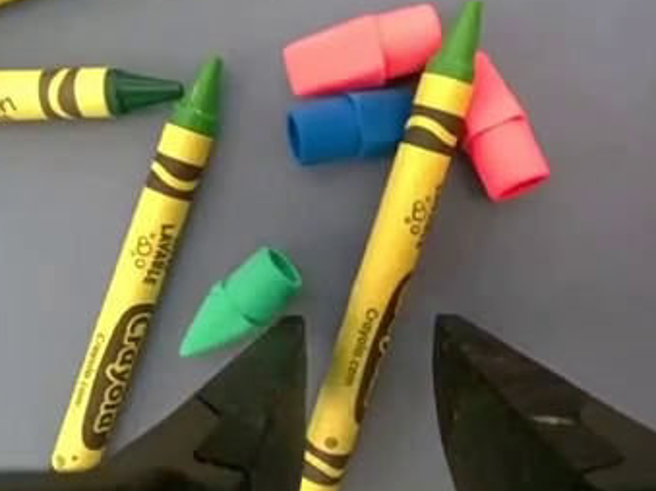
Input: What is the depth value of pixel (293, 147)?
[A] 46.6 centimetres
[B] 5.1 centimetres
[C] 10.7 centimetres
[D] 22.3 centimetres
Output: [C]
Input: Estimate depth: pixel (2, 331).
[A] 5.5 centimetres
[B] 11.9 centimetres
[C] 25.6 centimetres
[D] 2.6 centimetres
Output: [B]
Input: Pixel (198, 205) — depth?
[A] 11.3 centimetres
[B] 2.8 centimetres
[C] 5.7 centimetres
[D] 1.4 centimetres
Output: [A]
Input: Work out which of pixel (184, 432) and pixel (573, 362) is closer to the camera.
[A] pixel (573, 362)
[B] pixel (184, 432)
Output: [B]
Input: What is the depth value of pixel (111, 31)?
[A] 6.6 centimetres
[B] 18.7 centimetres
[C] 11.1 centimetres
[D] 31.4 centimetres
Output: [C]
